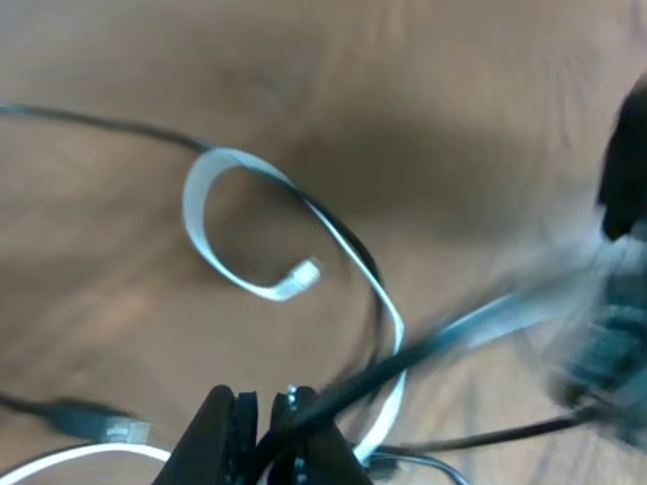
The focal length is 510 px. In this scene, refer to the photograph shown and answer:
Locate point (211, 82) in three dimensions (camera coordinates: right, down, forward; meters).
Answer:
(-0.080, -0.113, 0.353)

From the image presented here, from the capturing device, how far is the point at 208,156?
1.068ft

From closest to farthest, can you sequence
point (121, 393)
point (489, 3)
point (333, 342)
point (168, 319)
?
point (121, 393), point (168, 319), point (333, 342), point (489, 3)

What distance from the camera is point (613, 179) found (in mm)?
179

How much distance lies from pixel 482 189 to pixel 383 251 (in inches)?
4.57

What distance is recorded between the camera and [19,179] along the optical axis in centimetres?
26.8

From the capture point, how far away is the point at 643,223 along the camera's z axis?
12.3 cm

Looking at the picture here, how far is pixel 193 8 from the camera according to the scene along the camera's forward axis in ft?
1.240

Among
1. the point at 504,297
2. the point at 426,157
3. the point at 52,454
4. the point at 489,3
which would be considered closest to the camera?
the point at 52,454

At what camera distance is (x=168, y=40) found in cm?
35.5

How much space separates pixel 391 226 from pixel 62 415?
23.4cm

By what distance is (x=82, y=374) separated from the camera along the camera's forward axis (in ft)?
0.789

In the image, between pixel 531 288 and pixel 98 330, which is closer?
pixel 98 330

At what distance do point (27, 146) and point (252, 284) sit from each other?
154 millimetres

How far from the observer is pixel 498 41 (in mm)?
516

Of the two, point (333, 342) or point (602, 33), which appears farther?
point (602, 33)

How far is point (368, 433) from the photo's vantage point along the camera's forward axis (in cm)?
28.8

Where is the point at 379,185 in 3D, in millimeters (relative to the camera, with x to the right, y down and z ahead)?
(39, -41, 372)

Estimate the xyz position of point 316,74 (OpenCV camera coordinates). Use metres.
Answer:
(-0.006, -0.131, 0.399)

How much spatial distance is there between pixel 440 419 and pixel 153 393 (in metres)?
0.168

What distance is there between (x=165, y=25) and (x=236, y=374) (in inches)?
10.04

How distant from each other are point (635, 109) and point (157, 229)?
0.232 m

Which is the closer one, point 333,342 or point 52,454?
point 52,454
